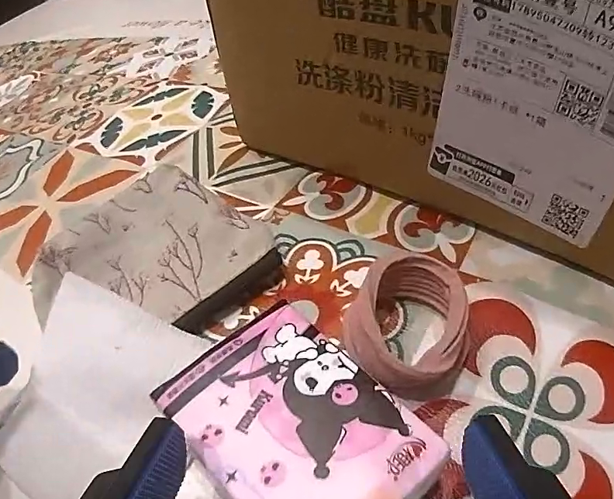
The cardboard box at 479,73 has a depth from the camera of 15.1 centimetres.
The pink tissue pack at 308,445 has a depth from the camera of 11.4 centimetres.
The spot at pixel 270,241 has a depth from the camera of 19.2 centimetres.
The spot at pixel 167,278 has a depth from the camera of 18.8 centimetres.
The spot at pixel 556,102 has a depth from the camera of 13.9 centimetres.
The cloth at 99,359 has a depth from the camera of 15.3 centimetres.
